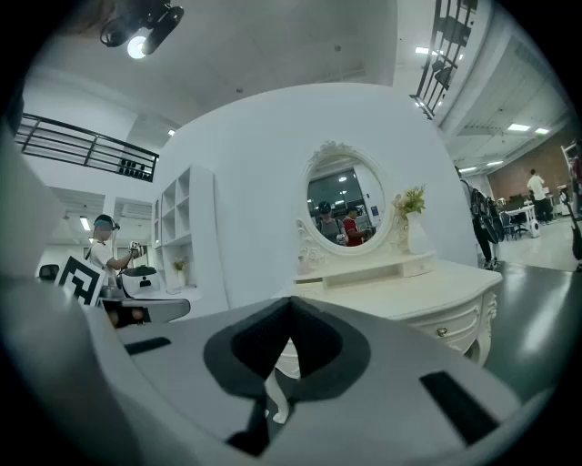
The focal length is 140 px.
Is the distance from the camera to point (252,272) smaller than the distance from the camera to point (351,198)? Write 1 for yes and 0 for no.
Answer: 0
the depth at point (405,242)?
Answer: 59.3 cm
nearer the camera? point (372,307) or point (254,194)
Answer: Point (372,307)
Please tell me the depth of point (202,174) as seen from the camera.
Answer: 108.6 cm
